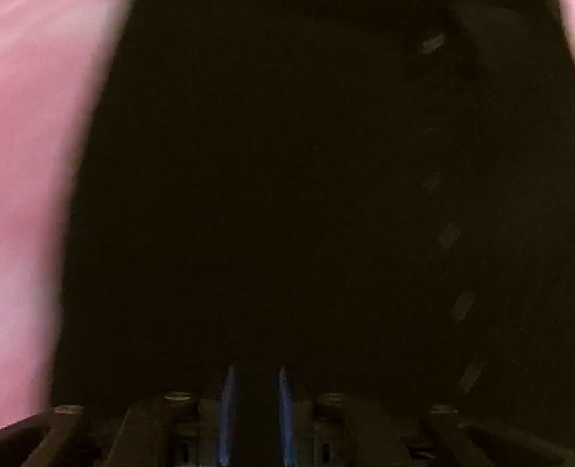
Pixel [257, 11] appears at a camera distance of 29.6 centimeters.
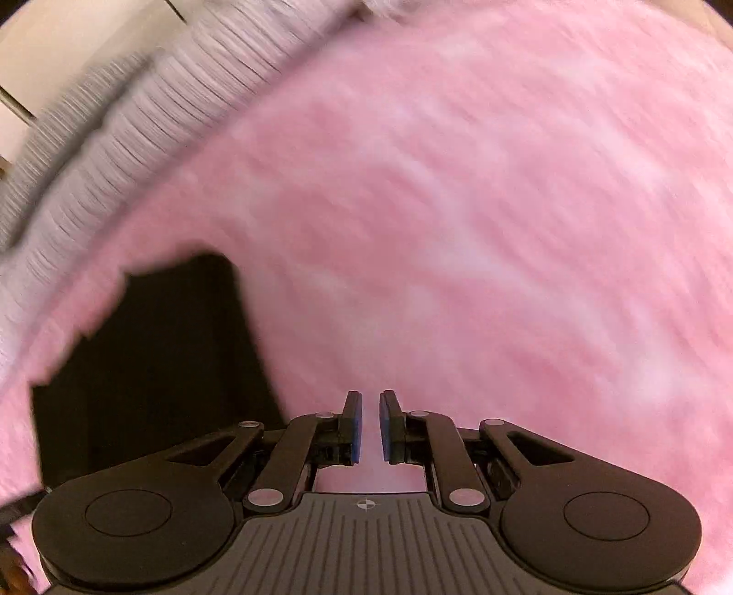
Pixel [112, 150] appears at a camera distance of 28.5 centimeters.
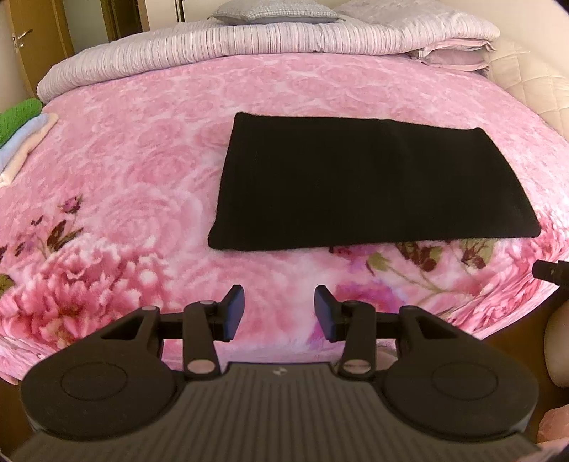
Pixel [121, 212] appears at a camera distance of 29.2 centimeters.
